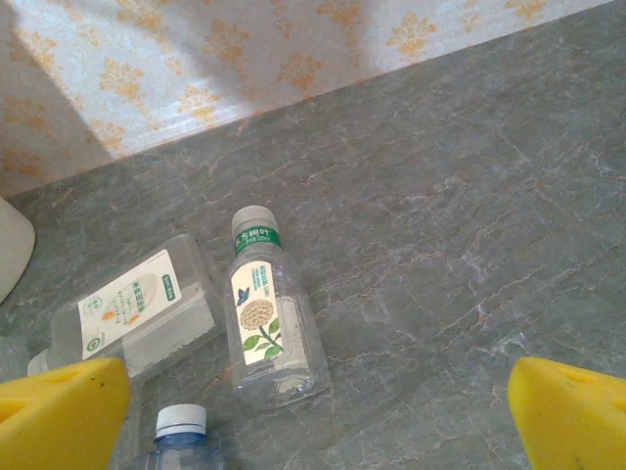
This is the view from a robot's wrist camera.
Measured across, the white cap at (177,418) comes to 17 mm.
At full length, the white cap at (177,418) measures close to 31 mm.
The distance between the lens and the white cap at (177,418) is 250 mm.
